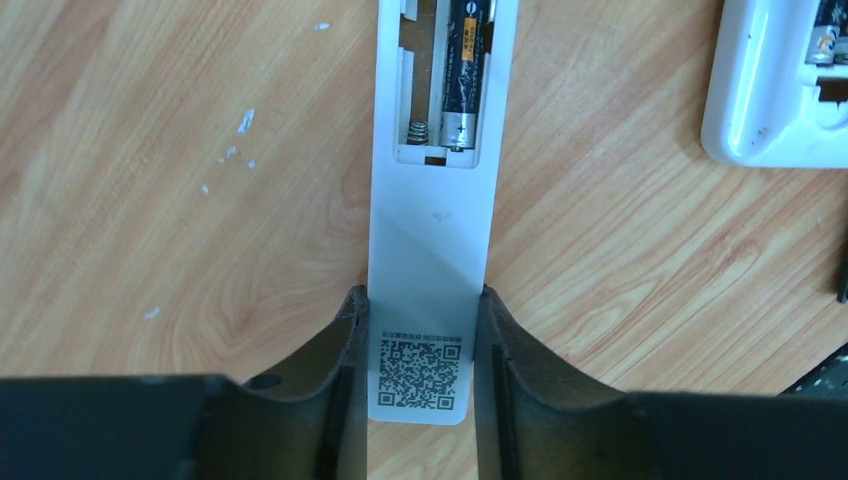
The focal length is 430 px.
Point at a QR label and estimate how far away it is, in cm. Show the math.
Location: (419, 364)
Endpoints: (379, 372), (457, 377)
Apparent size = sqrt((457 - 379)^2 + (377 - 372)^2) = 78 px
Actual size: about 2.5 cm
Depth = focal length * actual size / apparent size = 430 * 2.5 / 78 = 13.8 cm
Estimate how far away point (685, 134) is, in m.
0.137
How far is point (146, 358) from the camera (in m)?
0.161
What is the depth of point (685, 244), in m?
0.147
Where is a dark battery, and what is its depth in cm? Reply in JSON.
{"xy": [463, 19], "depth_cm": 10.9}
